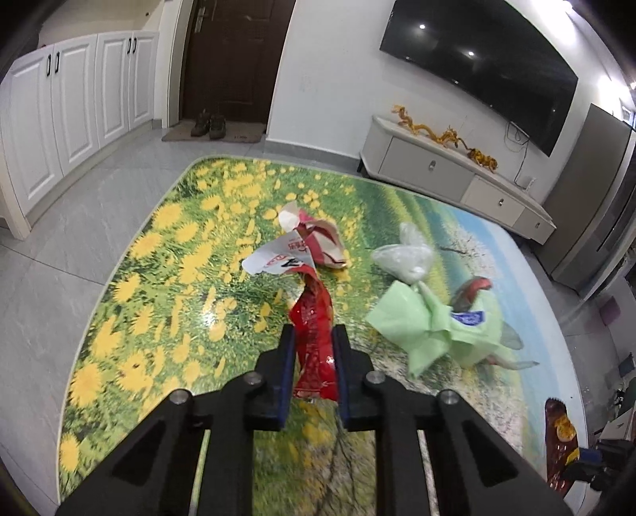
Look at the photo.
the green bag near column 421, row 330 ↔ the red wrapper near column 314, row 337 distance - 8 cm.
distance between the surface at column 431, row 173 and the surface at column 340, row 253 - 128 cm.
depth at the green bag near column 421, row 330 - 15 cm.
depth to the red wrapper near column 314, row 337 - 12 cm.
